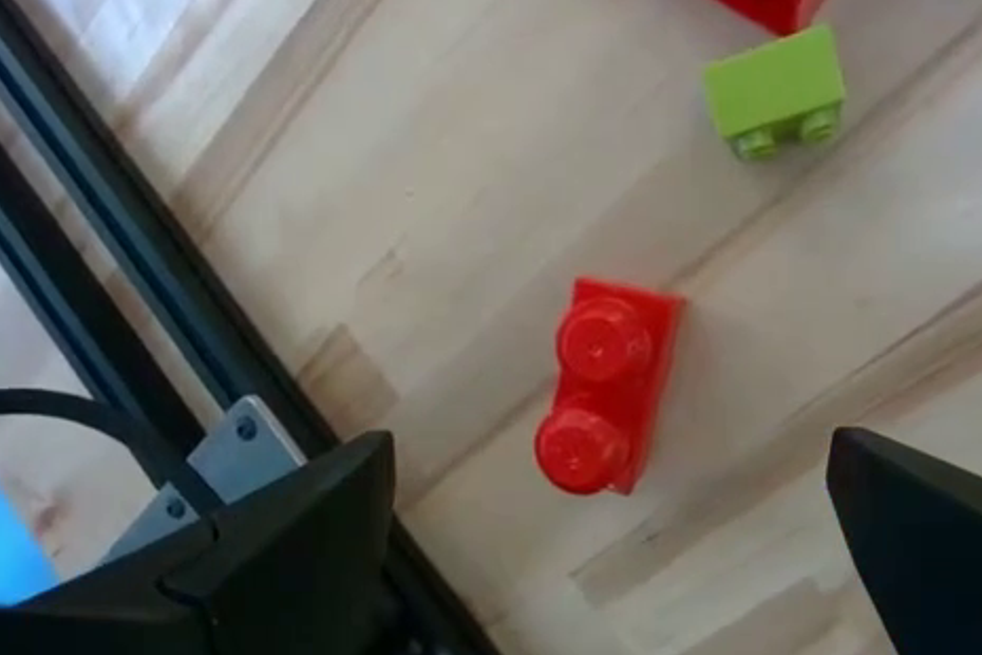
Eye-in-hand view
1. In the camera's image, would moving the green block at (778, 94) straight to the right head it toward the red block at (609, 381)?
No
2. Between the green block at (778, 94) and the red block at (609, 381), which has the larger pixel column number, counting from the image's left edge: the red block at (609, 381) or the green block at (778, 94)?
The green block
